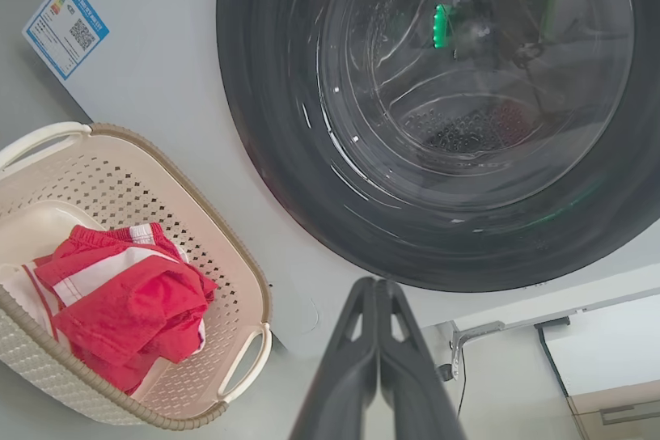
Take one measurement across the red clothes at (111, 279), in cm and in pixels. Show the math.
True size ≈ 17.1 cm
Edge pixels: (73, 229), (175, 363)
Apparent size = sqrt((175 - 73)^2 + (363 - 229)^2) = 168 px
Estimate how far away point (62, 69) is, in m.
0.448
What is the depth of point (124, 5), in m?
0.412
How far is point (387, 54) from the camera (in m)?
0.424
